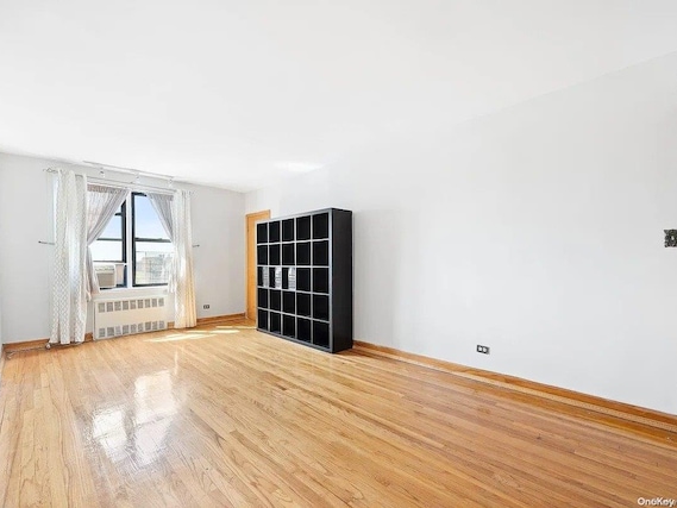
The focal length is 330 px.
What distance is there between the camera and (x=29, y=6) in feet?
6.04

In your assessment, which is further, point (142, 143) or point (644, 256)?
point (142, 143)

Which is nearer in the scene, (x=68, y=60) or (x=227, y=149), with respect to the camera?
(x=68, y=60)

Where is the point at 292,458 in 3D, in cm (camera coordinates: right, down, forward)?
(-29, 126, 201)

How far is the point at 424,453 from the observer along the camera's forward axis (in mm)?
2108

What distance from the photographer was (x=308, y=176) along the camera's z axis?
17.7ft

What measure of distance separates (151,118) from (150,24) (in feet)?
4.96

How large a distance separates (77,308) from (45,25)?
12.9ft

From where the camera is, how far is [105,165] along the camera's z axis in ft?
16.0

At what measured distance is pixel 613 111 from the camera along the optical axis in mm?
2762

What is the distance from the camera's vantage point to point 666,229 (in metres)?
2.55

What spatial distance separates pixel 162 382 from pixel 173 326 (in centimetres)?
285

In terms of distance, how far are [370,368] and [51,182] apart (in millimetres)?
5156

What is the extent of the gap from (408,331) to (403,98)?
2.59 m

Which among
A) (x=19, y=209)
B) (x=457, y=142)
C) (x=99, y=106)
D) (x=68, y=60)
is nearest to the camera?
(x=68, y=60)

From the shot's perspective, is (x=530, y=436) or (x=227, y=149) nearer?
(x=530, y=436)

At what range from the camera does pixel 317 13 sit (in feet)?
6.54

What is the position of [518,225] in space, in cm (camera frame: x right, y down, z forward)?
(171, -27, 322)

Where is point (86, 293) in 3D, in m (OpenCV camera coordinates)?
(-3.72, 0.58, 4.65)

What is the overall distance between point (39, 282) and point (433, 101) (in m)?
5.61

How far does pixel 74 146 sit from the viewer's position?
4.06m

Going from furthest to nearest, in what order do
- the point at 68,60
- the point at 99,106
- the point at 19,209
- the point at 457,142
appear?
the point at 19,209, the point at 457,142, the point at 99,106, the point at 68,60

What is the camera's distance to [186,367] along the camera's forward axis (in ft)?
12.1
